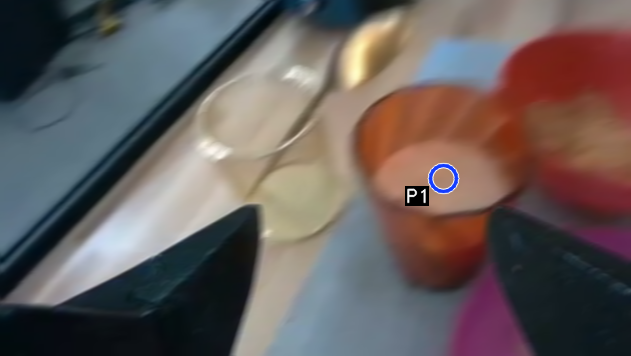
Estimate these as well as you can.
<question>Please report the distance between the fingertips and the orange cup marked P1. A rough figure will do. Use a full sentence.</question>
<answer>Distance from the claw tips to the orange cup marked P1 is estimated at 13 centimetres.</answer>
